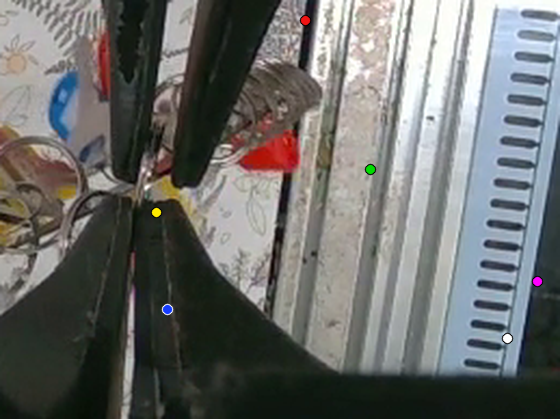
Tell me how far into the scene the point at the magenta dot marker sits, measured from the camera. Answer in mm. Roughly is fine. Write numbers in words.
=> Four hundred sixty-nine millimetres
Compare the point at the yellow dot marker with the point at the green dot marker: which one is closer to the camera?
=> The point at the yellow dot marker
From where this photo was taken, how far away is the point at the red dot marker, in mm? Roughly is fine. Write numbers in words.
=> Four hundred thirty-nine millimetres
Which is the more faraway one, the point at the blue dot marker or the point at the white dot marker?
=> The point at the white dot marker
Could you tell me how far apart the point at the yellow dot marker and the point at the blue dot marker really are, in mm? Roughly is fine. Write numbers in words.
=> Thirty-nine millimetres
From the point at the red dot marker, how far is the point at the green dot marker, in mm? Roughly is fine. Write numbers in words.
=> Eighty-five millimetres
